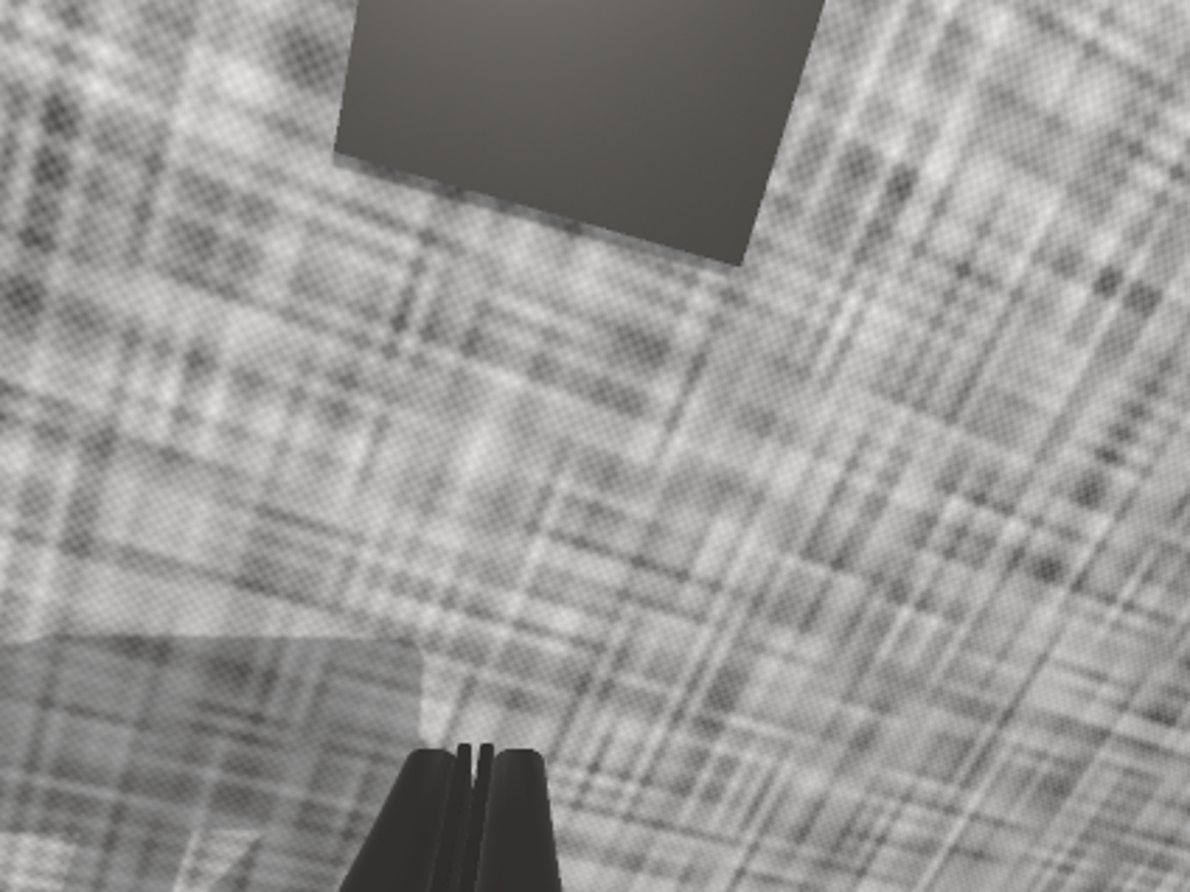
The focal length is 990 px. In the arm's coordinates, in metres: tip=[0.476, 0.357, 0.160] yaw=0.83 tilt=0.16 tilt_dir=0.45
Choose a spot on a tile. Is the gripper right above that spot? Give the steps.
Tile: pixel (599, 18)
Going straight down, the gripper lands at: (446, 522)
Gap right in the image ≈ 0.029 m
Gap up in the image ≈ 0.091 m
Image right, in the arm's axes = (cos(yaw), sin(yaw)) = (cos(0.83), sin(0.83)) = (0.675, 0.738)
Image up, in the arm's axes = (-sin(yaw), cos(yaw)) = (-0.738, 0.675)
Move = gap right × image right + gap up × image up = 0.029 × (0.675, 0.738) + 0.091 × (-0.738, 0.675) = (-0.048, 0.083) m
Target = tip + move = (0.476, 0.357) + (-0.048, 0.083) = (0.428, 0.440) m
Distance to move = √((-0.048)² + 0.083²) = 0.096 m
Lined up (within 0.02 m)? 0.096 ≥ 0.02, so no
